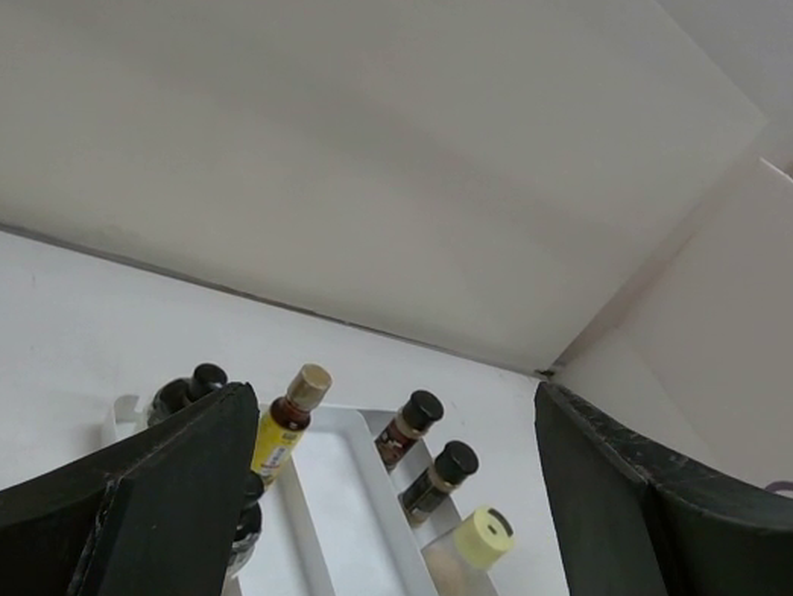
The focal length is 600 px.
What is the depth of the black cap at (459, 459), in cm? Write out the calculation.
True size ≈ 4.1 cm
Edges: (441, 478), (470, 449)
Apparent size = √((470 − 441)² + (478 − 449)²) = 41 px
Distance = focal length × true size ÷ apparent size = 600 × 4.1 ÷ 41 = 60.0 cm
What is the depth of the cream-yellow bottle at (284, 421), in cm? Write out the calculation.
True size ≈ 3.4 cm
Edges: (267, 410), (302, 432)
Apparent size = √((302 − 267)² + (432 − 410)²) = 41 px
Distance = focal length × true size ÷ apparent size = 600 × 3.4 ÷ 41 = 49.8 cm
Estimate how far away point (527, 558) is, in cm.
70.9
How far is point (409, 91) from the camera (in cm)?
68.0
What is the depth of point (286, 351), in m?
0.732
